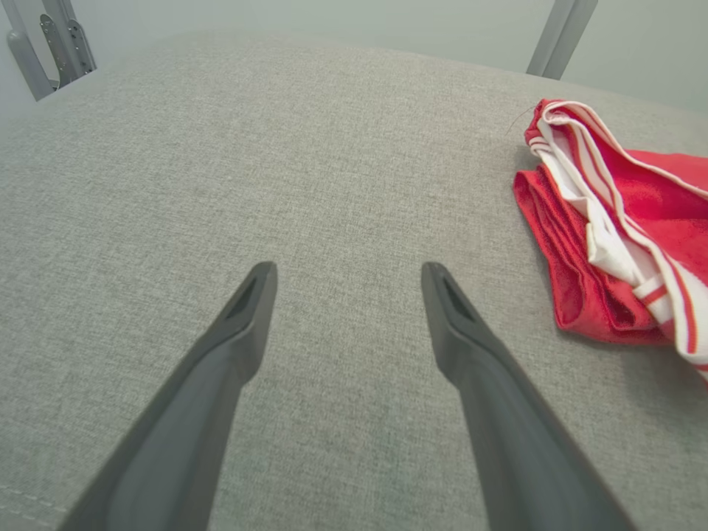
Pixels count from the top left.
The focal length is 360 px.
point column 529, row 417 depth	6.4 cm
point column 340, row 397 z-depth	14.4 cm
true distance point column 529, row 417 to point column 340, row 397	9.1 cm
